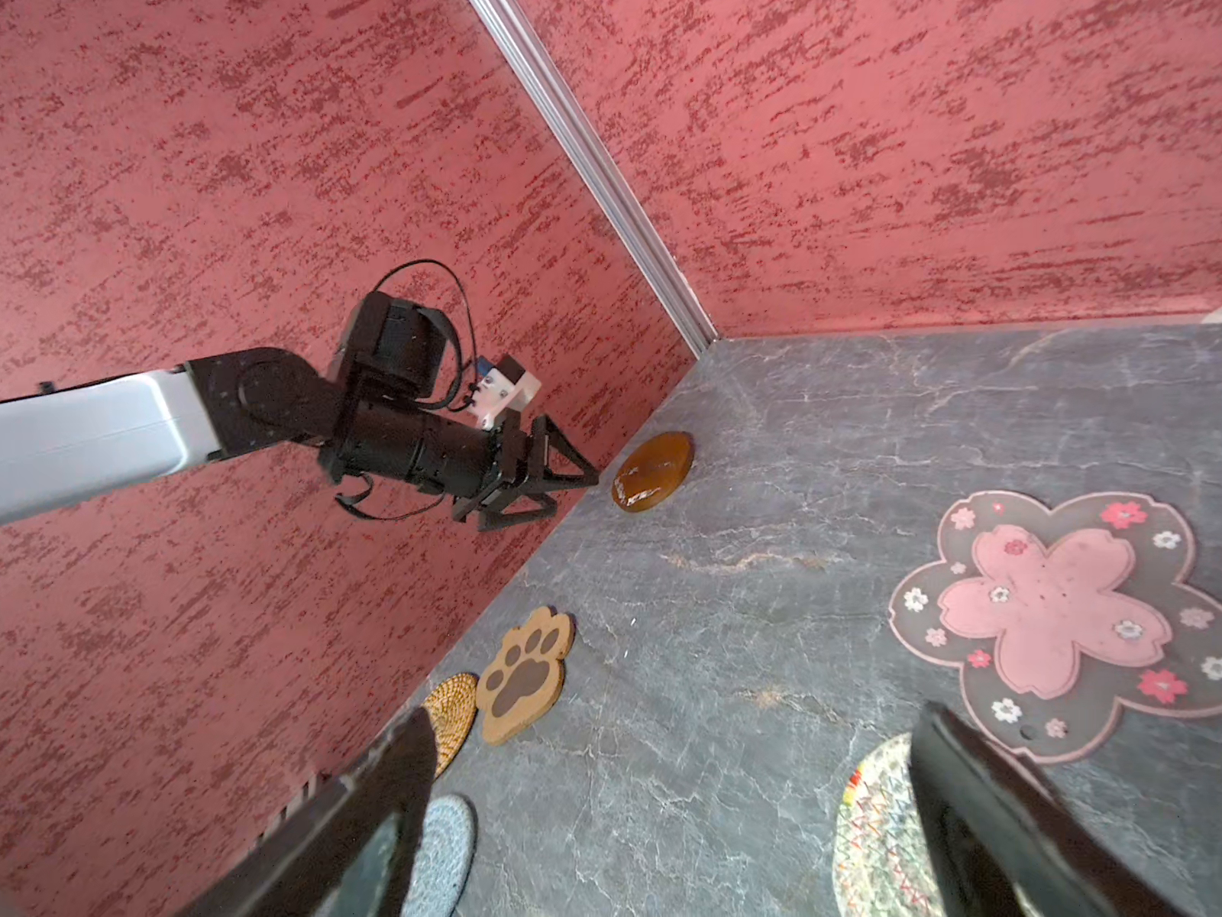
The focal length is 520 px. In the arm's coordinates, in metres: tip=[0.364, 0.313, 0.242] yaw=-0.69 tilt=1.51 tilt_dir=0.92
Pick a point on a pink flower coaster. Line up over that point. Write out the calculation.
Pink flower coaster: at (1068, 619)
Spot straight below the gripper: below the image
Error right in the image: about 0.111 m
Error up in the image: about 0.131 m
Image right, in the arm's axes = (cos(yaw), sin(yaw)) = (cos(-0.69), sin(-0.69)) = (0.771, -0.637)
Image up, in the arm's axes = (-sin(yaw), cos(yaw)) = (0.637, 0.771)
Move = error right * image right + error up * image up = 0.111 * (0.771, -0.637) + 0.131 * (0.637, 0.771) = (0.169, 0.030) m
Goal = tip + move = (0.364, 0.313) + (0.169, 0.030) = (0.533, 0.343) m
Length of the move = sqrt(0.169^2 + 0.030^2) = 0.172 m
Lined up to begin with (within 0.02 m)? 0.172 >= 0.02, so no
